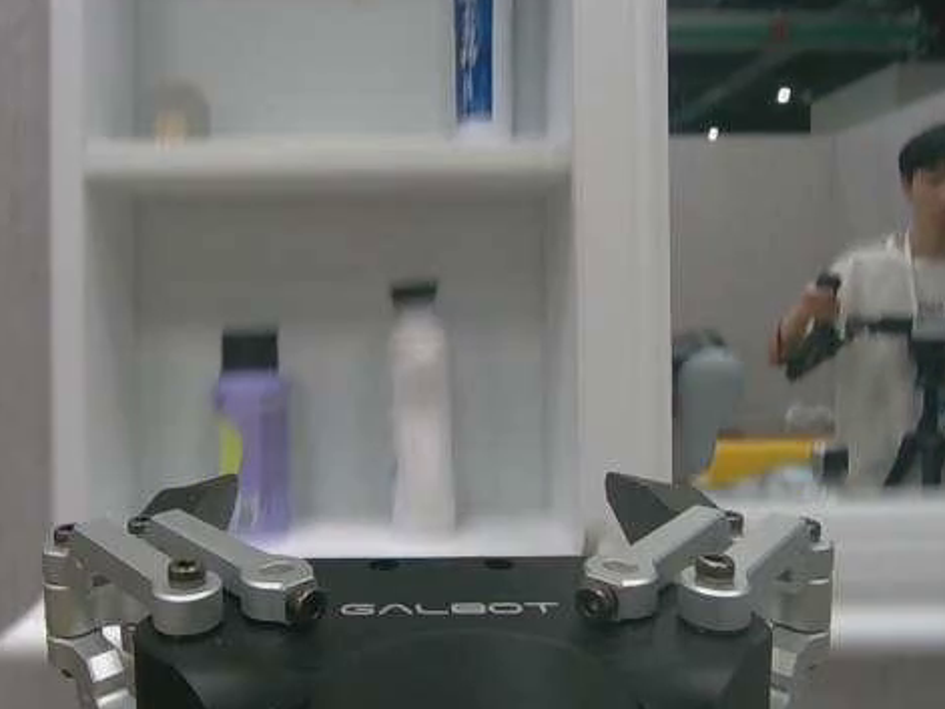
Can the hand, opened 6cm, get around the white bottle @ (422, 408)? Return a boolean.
True
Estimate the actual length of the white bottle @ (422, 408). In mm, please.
About 144mm.
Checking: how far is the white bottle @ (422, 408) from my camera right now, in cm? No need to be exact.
About 46cm.
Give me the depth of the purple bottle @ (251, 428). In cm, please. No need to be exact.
About 45cm.
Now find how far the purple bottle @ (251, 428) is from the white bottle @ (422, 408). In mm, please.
About 99mm.
